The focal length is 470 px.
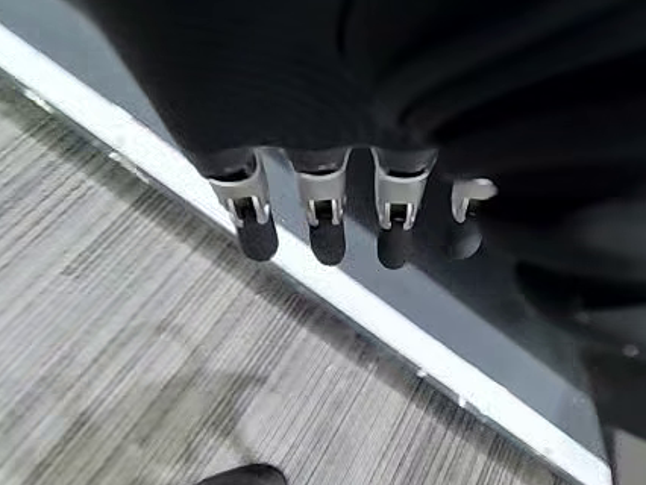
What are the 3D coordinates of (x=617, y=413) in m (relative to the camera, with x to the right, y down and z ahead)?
(0.047, 0.027, 0.068)

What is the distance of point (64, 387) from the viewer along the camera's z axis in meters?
0.550

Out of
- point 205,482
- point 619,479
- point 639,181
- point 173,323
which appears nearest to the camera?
point 639,181

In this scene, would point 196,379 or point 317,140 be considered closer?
point 317,140

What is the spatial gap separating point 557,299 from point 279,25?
0.055 meters

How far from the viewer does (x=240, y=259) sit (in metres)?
0.638

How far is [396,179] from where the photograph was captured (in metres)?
0.160

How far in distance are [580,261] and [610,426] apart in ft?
0.113

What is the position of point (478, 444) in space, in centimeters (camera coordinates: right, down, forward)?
(22.2, 29.0, 63.0)

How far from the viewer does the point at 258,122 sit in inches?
3.71

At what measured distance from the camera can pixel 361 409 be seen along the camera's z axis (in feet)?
2.004

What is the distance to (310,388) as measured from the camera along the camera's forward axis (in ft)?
1.985

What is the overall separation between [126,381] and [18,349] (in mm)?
112

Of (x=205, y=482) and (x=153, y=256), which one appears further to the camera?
(x=153, y=256)

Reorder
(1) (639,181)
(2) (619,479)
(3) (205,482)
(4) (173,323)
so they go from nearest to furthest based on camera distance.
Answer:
(1) (639,181) < (2) (619,479) < (3) (205,482) < (4) (173,323)

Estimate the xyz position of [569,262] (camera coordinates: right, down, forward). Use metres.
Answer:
(0.034, 0.003, 0.061)

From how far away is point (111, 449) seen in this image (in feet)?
1.765

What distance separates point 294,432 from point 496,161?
579 mm

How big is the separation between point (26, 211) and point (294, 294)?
0.317 m

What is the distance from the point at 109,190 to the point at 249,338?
24.6 centimetres

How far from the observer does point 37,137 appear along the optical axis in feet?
2.079

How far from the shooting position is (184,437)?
1.825 feet

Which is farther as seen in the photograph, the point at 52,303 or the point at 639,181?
the point at 52,303
